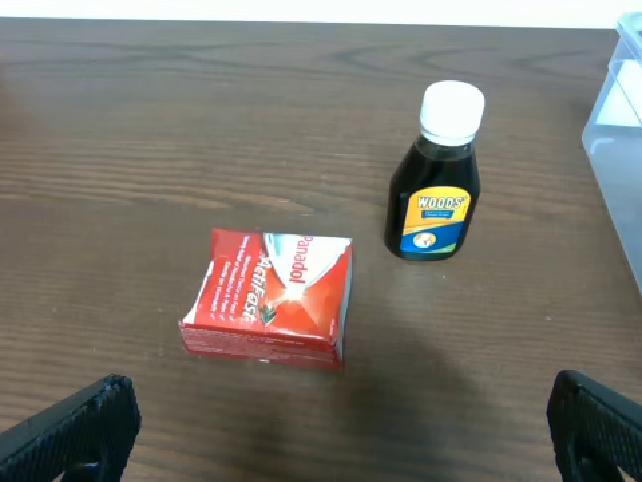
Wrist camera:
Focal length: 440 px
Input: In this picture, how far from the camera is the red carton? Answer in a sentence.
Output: As far as I can tell, the red carton is 22.1 centimetres from the camera.
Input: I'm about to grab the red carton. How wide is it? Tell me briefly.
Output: The estimated width of the red carton is 7.8 centimetres.
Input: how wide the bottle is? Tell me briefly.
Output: The bottle is roughly 4.6 centimetres across.
